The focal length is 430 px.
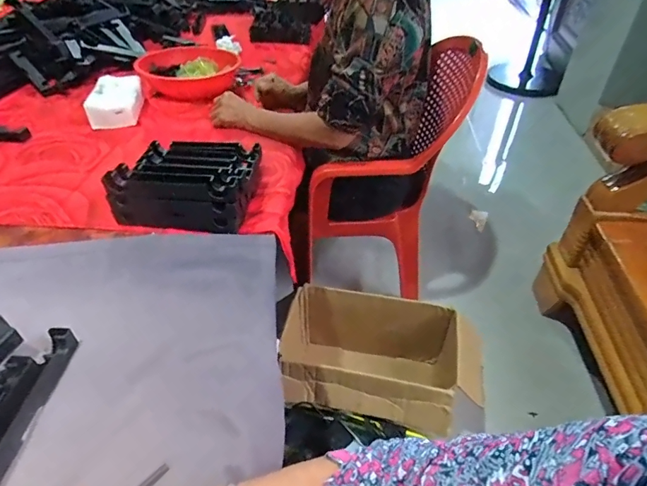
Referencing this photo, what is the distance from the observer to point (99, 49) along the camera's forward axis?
3.757 feet

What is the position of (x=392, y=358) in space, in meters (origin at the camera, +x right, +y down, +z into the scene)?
(0.174, 0.291, 1.085)

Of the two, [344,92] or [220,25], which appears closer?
[344,92]

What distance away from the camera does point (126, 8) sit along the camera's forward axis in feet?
4.351

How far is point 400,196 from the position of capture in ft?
3.269

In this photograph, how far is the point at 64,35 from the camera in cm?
117.7

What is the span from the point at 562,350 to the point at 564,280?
0.229 metres

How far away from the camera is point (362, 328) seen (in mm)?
1064

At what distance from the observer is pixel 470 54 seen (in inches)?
36.89

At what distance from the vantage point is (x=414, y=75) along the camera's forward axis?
2.669ft

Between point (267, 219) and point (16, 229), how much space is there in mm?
390

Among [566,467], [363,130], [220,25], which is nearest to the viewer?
[566,467]

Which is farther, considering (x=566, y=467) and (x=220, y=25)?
(x=220, y=25)

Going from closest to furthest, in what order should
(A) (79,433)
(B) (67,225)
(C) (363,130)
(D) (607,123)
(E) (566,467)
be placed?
(E) (566,467)
(A) (79,433)
(B) (67,225)
(C) (363,130)
(D) (607,123)

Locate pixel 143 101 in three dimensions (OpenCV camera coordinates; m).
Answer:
(-0.434, -0.342, 1.038)

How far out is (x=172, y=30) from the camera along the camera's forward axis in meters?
1.382

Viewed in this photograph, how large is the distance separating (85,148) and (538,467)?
3.060 ft

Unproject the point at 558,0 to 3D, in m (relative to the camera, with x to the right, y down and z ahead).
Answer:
(1.124, -1.162, 2.059)

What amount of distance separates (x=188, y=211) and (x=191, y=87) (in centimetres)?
57.2

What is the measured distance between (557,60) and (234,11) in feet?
6.096

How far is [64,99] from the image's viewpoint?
106.7 cm

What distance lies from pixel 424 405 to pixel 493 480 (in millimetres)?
604

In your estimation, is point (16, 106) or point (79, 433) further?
point (16, 106)
